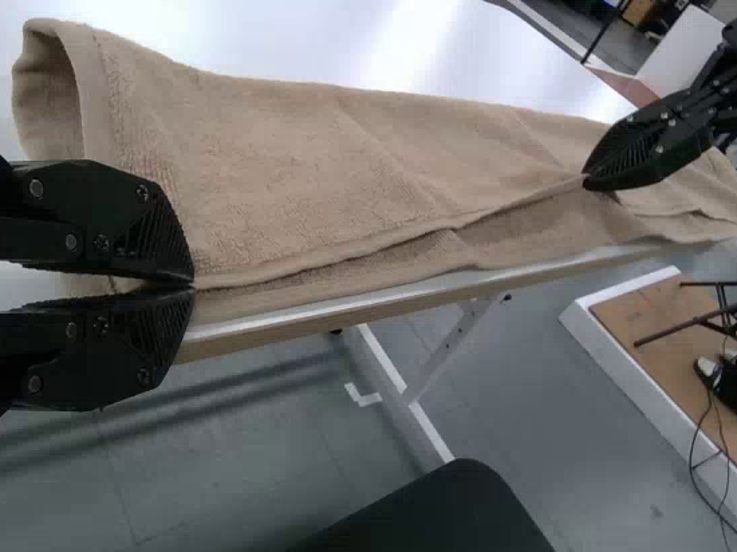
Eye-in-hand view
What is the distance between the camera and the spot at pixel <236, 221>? About 24.1 centimetres.
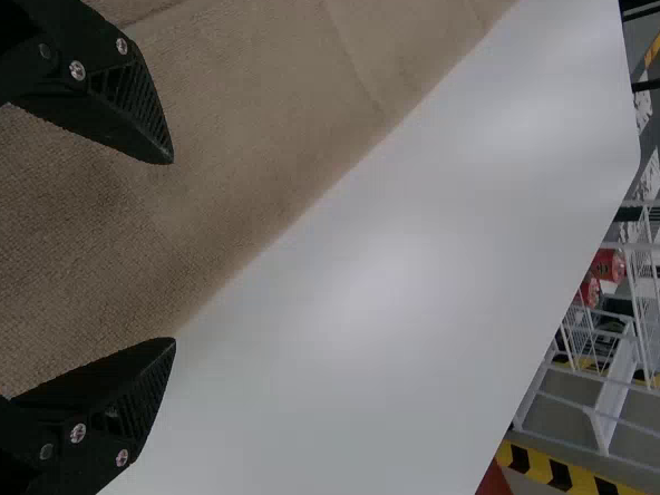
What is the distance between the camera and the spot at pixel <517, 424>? About 214.9 centimetres.
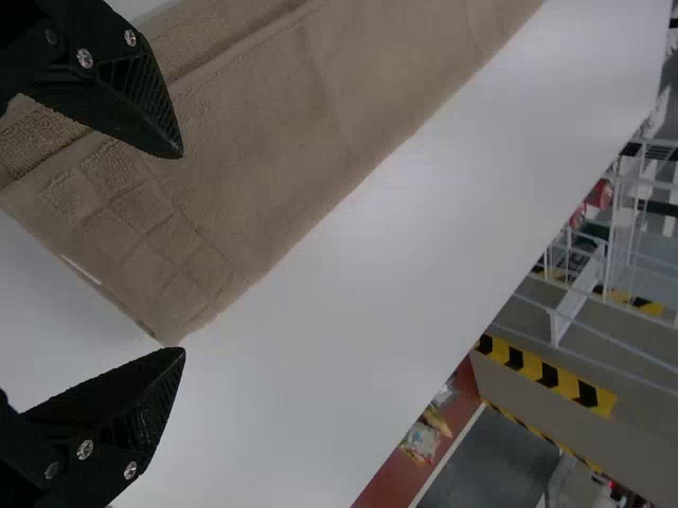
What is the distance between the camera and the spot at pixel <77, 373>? About 27.1 centimetres.
